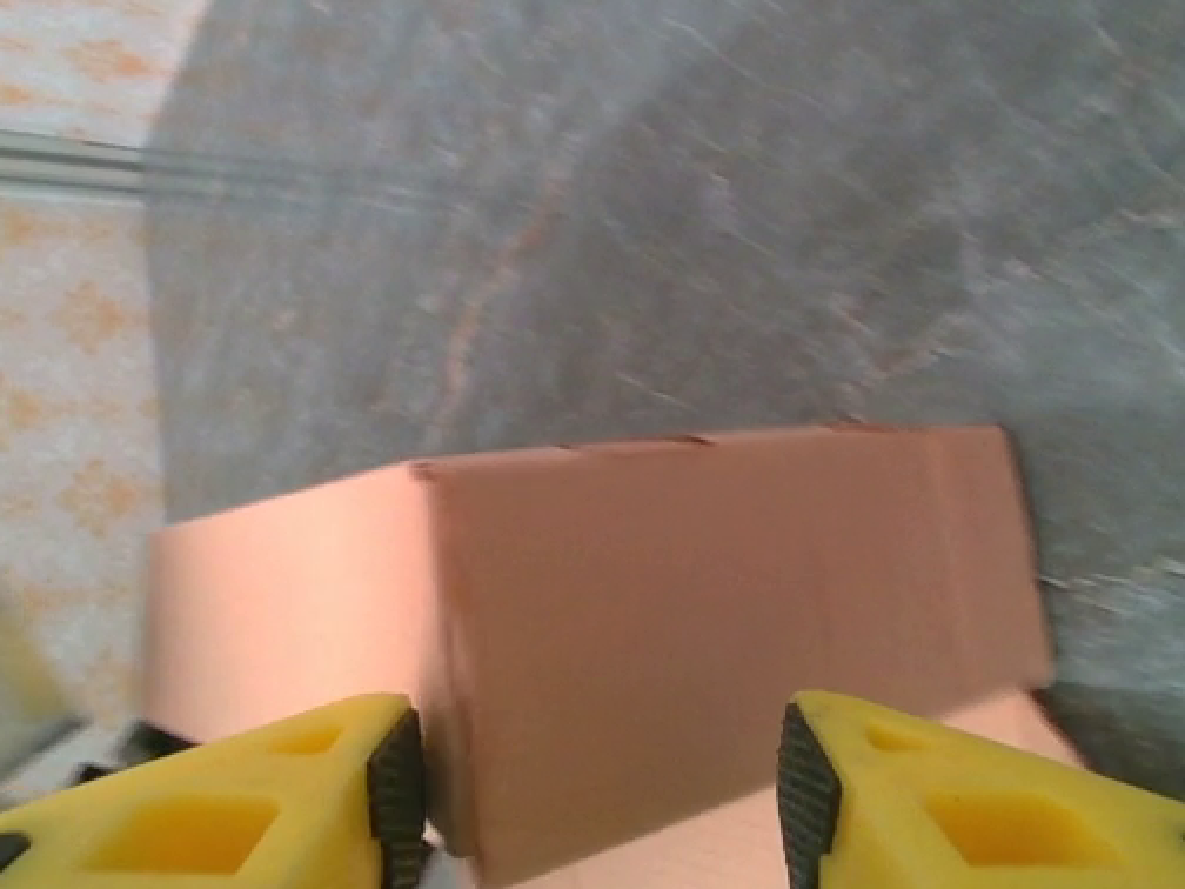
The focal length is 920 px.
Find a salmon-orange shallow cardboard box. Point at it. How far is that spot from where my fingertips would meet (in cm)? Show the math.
Where the fingertips would meet: pixel (601, 733), depth: about 9.3 cm
Salmon-orange shallow cardboard box: pixel (600, 619), depth: about 9.5 cm
Ahead = object depth - fingertip depth = 9.5 - 9.3 = 0.2 cm
Right of the fingertips: about 0.0 cm
Down from the fingertips: about -1.1 cm
Distance = sqrt(ahead^2 + right^2 + down^2) = sqrt(0.2^2 + 0.0^2 + (-1.1)^2) = 1.1 cm
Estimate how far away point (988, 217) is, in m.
0.15
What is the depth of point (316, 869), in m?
0.06
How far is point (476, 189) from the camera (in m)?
0.29
